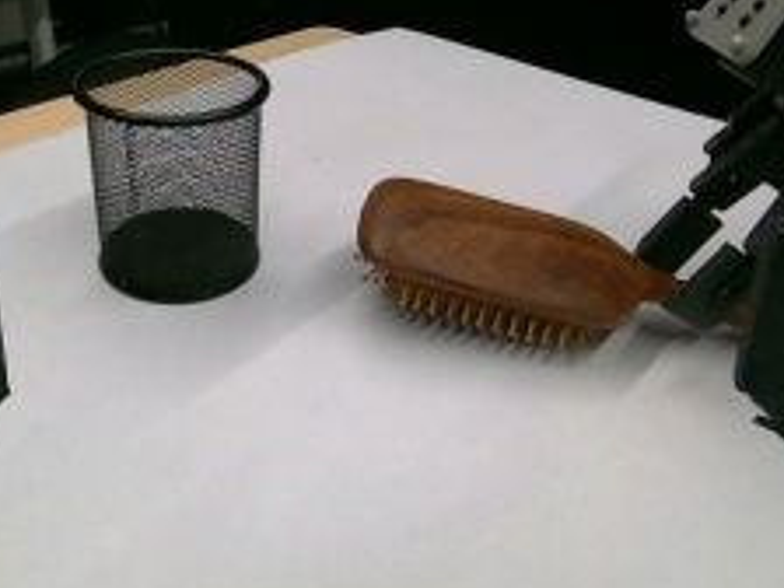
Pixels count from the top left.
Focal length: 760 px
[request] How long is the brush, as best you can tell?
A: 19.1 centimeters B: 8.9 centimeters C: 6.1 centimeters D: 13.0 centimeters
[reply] D: 13.0 centimeters
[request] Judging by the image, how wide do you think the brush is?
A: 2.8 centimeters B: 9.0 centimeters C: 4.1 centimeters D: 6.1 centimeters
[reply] D: 6.1 centimeters
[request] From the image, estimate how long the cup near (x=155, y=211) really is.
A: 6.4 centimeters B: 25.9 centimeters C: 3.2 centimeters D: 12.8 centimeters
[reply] D: 12.8 centimeters
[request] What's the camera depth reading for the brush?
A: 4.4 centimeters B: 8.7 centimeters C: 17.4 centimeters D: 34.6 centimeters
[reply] D: 34.6 centimeters
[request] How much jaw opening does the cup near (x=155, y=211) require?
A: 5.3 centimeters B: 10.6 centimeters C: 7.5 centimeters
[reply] C: 7.5 centimeters
